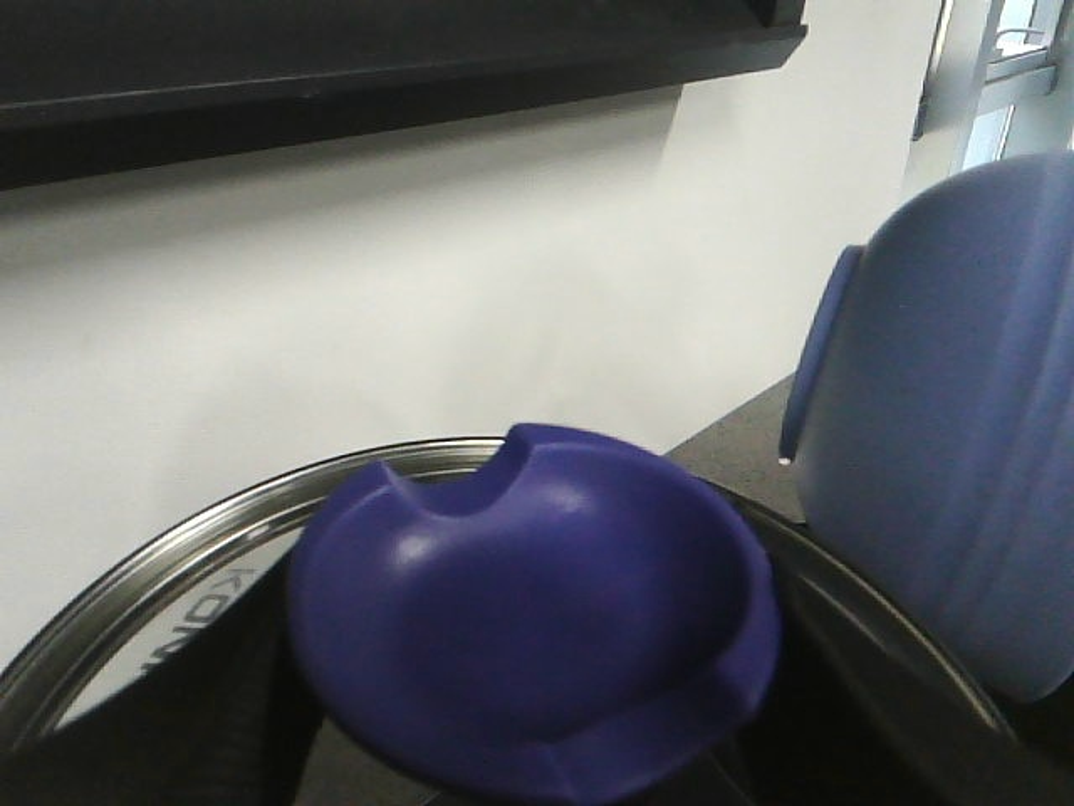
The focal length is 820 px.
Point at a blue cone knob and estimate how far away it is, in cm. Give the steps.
Location: (542, 628)
Edge pixels: (289, 614), (776, 614)
Size in pixels = 776 - 289 = 487 px
Real size ~ 5.9 cm
Depth = focal length * real size / size in pixels = 820 * 5.9 / 487 = 9.9 cm
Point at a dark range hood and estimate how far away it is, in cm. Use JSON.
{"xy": [113, 84], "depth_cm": 23.0}
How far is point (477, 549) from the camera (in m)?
0.106
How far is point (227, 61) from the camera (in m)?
0.254
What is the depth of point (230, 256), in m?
0.342
